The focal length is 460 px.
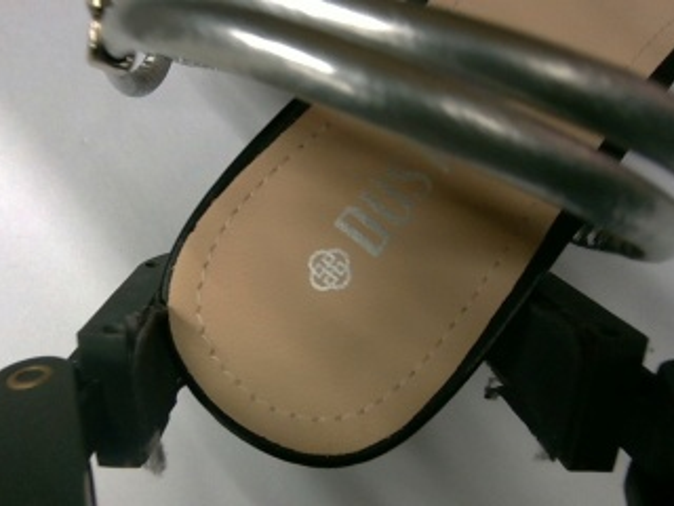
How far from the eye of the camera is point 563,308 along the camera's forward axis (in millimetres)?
77

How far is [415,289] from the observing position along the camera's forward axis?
0.242ft

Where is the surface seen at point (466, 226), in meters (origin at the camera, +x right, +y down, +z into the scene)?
(0.020, -0.004, 0.074)

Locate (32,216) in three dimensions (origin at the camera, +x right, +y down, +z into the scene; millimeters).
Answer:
(-90, -11, 127)

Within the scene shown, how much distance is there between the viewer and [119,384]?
0.063m

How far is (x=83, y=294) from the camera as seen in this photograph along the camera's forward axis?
0.124m

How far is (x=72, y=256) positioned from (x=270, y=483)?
3.31 inches

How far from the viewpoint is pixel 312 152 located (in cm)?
7.5

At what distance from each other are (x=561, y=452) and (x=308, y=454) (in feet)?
0.128

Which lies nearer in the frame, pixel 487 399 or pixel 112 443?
pixel 112 443

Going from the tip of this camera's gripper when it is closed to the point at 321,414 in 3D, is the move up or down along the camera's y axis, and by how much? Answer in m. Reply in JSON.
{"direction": "down", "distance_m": 0.019}

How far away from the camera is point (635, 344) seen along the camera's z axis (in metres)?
0.069

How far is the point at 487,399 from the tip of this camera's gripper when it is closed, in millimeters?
52

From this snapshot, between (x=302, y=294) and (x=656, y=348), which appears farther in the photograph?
(x=656, y=348)

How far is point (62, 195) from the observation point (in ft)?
0.420

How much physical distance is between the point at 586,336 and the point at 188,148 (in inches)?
4.25

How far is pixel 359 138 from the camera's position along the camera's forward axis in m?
0.075

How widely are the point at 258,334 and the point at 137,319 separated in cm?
1.9

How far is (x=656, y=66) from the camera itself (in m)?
0.076

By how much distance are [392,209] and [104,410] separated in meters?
0.053

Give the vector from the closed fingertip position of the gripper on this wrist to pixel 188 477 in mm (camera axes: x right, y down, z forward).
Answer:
(-38, 53, 6)

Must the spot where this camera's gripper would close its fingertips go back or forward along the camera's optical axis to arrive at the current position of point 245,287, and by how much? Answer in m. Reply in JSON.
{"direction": "back", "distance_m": 0.039}

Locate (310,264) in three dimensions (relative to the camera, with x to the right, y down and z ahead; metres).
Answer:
(-0.004, 0.002, 0.073)

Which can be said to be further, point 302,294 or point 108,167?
point 108,167

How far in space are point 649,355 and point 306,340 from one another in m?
0.098
